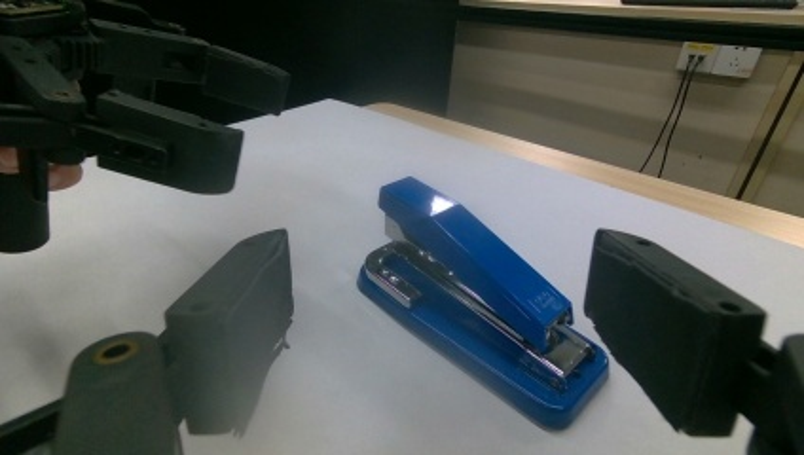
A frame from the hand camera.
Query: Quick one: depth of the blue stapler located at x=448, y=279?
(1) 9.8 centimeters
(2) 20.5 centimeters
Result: (2) 20.5 centimeters
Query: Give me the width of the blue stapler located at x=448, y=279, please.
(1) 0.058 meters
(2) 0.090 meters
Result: (1) 0.058 meters
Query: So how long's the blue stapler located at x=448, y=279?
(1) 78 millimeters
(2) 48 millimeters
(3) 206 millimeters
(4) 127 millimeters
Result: (4) 127 millimeters
